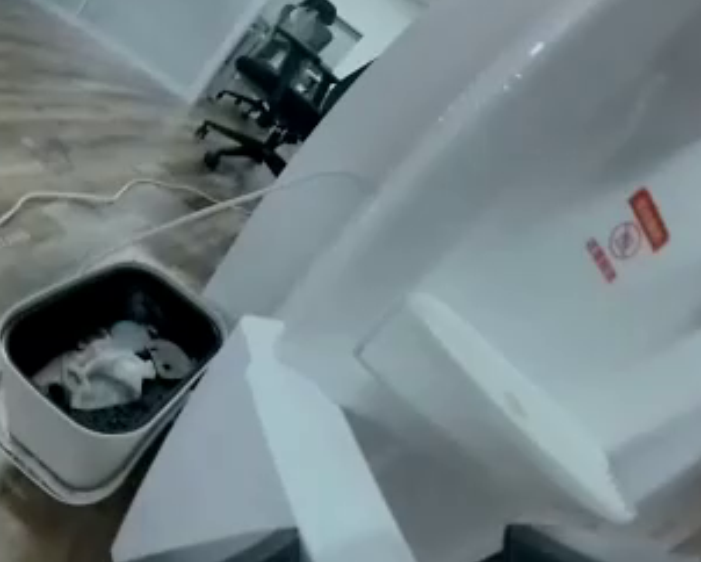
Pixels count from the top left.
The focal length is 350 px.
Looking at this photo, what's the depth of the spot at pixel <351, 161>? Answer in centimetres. 37.4 centimetres.
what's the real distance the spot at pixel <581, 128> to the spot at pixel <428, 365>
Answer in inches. 4.8 inches.
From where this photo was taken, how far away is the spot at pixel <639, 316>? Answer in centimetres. 15.6 centimetres.
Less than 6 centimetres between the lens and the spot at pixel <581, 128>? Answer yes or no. No.
